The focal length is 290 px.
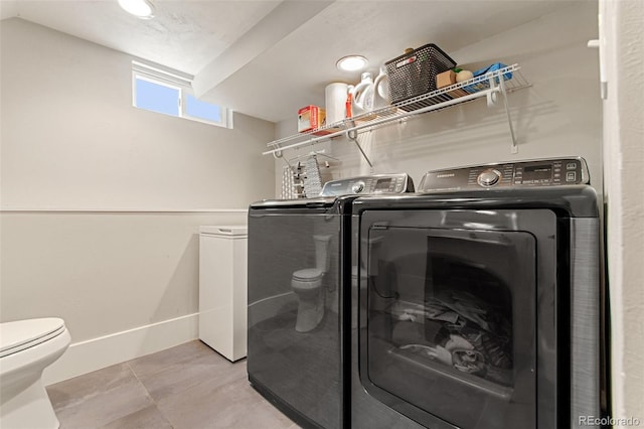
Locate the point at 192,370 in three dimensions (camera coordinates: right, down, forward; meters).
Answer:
(-0.84, 1.01, 1.87)

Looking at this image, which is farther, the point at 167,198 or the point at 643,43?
the point at 167,198

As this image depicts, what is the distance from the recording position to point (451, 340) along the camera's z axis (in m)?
0.92

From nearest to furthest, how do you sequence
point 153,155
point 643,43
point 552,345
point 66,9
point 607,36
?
point 643,43
point 607,36
point 552,345
point 66,9
point 153,155

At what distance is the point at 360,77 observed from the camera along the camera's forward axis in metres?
2.03

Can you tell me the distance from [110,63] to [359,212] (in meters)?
2.19

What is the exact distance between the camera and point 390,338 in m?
1.05

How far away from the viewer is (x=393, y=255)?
1044 mm

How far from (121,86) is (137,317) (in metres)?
1.70

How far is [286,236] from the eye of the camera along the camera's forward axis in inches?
56.1

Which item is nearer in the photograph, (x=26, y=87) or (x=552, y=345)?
(x=552, y=345)

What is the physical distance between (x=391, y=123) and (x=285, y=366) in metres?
1.62

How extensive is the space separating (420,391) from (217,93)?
2.35m

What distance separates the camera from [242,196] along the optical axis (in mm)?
2818

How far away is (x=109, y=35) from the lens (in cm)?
191

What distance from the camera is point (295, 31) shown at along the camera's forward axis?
1536 mm

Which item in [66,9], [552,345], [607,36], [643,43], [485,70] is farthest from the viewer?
[66,9]

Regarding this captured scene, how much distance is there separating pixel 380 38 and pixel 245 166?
1.73 m

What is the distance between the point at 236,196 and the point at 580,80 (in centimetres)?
252

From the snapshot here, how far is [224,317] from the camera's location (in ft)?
6.57

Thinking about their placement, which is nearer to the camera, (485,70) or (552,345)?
(552,345)

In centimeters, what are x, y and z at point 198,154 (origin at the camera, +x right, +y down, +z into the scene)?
(-108, -52, 251)

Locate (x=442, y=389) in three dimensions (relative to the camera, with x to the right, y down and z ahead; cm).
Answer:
(39, 56, 92)
